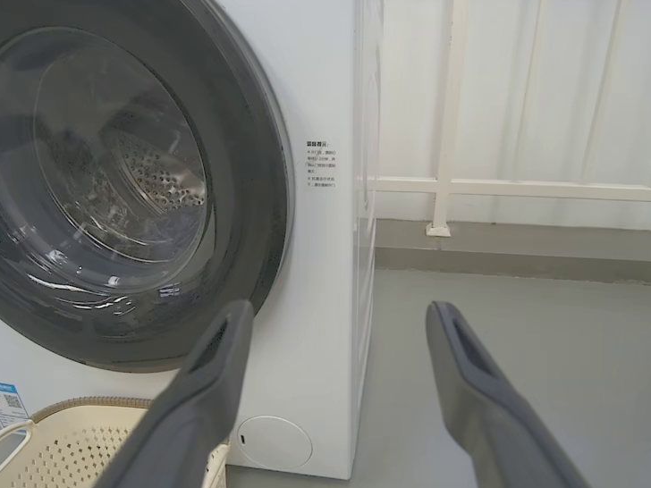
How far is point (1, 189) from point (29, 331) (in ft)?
0.573

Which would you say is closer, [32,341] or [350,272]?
[350,272]

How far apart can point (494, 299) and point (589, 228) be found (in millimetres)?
466

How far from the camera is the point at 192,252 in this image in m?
0.475

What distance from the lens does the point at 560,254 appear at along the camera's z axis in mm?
1149

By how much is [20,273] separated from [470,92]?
1045 millimetres

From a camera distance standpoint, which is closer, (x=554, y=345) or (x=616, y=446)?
(x=616, y=446)

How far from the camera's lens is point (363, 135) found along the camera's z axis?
0.491m

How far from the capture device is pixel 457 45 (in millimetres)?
1016

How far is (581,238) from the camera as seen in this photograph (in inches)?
48.55

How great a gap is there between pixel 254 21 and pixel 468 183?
2.899 ft

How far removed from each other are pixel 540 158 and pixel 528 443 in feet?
4.090

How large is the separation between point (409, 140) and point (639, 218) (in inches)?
28.10

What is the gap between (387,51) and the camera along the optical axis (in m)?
1.089

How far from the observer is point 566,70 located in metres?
1.063

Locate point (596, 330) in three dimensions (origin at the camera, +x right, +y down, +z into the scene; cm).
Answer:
(59.0, 18.8, 93.5)

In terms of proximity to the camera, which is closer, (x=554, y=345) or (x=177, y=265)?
(x=177, y=265)

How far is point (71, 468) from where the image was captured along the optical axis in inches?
23.10

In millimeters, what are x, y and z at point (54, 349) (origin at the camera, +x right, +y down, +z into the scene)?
(-331, 130, 528)

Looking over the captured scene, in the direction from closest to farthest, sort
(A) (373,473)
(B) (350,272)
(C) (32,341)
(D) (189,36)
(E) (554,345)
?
1. (D) (189,36)
2. (B) (350,272)
3. (C) (32,341)
4. (A) (373,473)
5. (E) (554,345)

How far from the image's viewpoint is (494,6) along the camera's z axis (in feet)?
3.384

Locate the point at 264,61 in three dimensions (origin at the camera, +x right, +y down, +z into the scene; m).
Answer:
(-0.056, -0.169, 0.399)

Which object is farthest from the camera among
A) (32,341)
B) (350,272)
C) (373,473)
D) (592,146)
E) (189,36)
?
(592,146)
